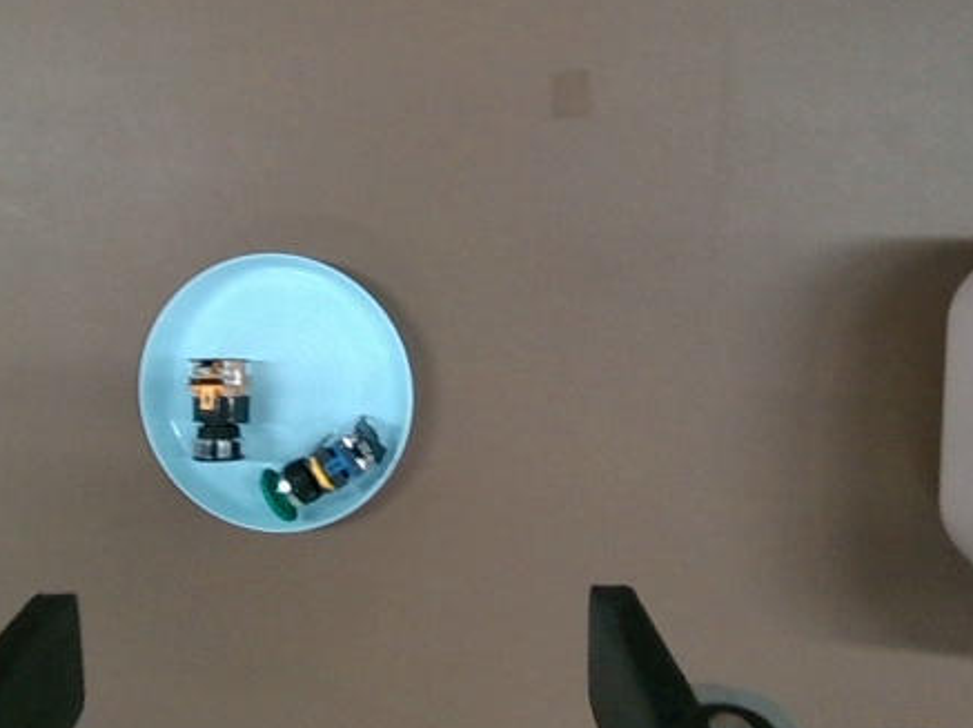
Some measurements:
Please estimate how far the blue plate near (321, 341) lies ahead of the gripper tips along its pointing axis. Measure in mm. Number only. 411
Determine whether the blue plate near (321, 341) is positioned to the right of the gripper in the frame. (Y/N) N
